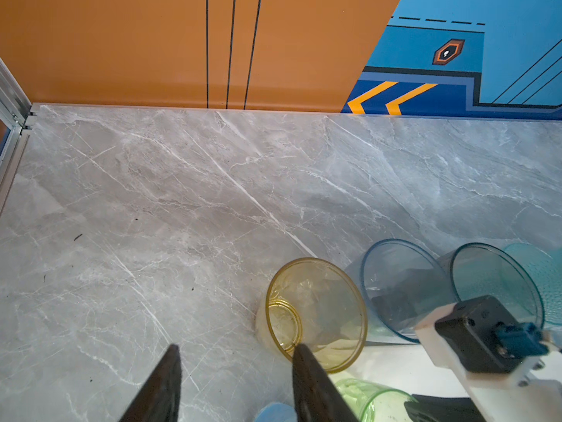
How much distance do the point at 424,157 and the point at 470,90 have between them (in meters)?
0.18

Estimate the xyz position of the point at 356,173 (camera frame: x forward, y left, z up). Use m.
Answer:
(0.482, -0.125, 0.061)

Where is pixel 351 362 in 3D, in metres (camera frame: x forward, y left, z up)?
(0.207, -0.051, -0.106)

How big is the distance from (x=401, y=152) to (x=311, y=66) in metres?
0.22

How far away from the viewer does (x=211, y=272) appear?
344 mm

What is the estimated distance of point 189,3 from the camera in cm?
34.6

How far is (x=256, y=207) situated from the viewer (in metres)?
0.40

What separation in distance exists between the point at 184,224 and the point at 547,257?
429 mm

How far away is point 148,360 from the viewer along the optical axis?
28.1 cm

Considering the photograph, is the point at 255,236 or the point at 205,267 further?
the point at 255,236

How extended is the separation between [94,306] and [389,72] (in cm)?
58.9

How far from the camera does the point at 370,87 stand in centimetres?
53.2

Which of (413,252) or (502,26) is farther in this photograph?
(502,26)

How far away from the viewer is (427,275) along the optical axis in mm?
272

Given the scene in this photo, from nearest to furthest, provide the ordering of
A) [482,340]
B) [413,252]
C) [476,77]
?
[482,340] < [413,252] < [476,77]

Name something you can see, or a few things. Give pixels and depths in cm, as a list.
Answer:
- marble table [157, 225]: 35.1 cm

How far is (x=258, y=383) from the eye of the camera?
11.97 inches

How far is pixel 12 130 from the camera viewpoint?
392 millimetres
